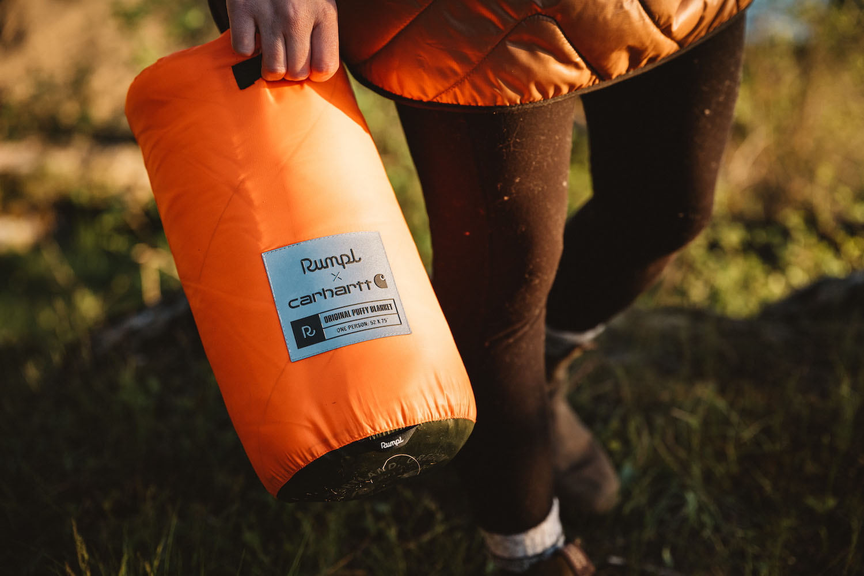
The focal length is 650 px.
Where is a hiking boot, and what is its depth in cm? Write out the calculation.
Location: (573, 437)
Endpoints: (558, 332), (589, 513)
Apparent size = √((589 − 558)² + (513 − 332)²) = 184 px
Physical size ≈ 22.9 cm
Distance from the camera = focal length × physical size ÷ apparent size = 650 × 22.9 ÷ 184 = 80.9 cm
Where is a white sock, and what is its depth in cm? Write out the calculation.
Location: (570, 337)
Endpoints: (546, 342), (605, 329)
Apparent size = √((605 − 546)² + (342 − 329)²) = 60 px
Physical size ≈ 7.0 cm
Distance from the camera = focal length × physical size ÷ apparent size = 650 × 7.0 ÷ 60 = 75.8 cm
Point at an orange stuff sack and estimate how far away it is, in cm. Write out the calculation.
Location: (299, 275)
Endpoints: (195, 50), (392, 482)
Apparent size = √((392 − 195)² + (482 − 50)²) = 475 px
Physical size ≈ 37.6 cm
Distance from the camera = focal length × physical size ÷ apparent size = 650 × 37.6 ÷ 475 = 51.5 cm
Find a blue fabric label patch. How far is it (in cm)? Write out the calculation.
Location: (333, 294)
Endpoints: (271, 288), (401, 300)
Apparent size = √((401 − 271)² + (300 − 288)²) = 131 px
Physical size ≈ 10.1 cm
Distance from the camera = focal length × physical size ÷ apparent size = 650 × 10.1 ÷ 131 = 50.1 cm
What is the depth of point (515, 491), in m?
0.636
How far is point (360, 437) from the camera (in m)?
0.482
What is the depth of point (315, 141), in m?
0.533
